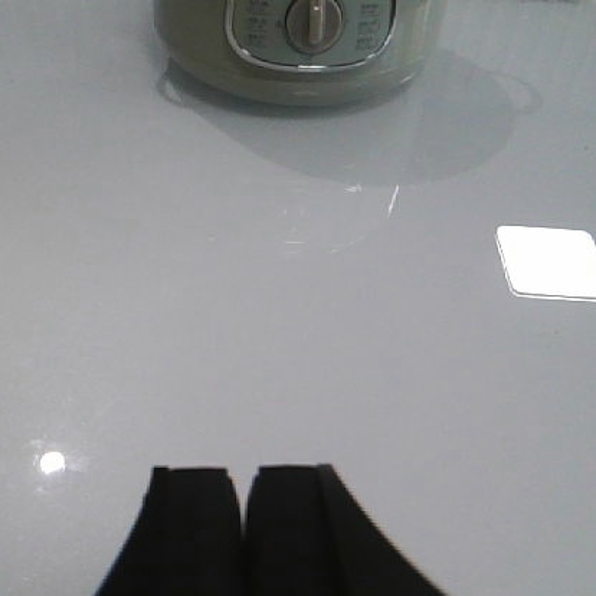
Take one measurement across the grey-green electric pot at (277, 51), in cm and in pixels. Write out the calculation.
Real size ~ 20.5 cm
Opposite edges: (170, 52), (428, 52)
Apparent size = 428 - 170 = 258 px
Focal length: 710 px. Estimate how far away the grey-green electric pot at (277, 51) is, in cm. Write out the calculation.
Distance = focal length * real size / apparent size = 710 * 20.5 / 258 = 56.4 cm
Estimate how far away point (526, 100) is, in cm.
61.3
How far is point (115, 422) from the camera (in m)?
0.366
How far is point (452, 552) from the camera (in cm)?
32.6
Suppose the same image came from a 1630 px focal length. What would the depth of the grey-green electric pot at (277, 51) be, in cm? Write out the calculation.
Distance = focal length * real size / apparent size = 1630 * 20.5 / 258 = 129.5 cm
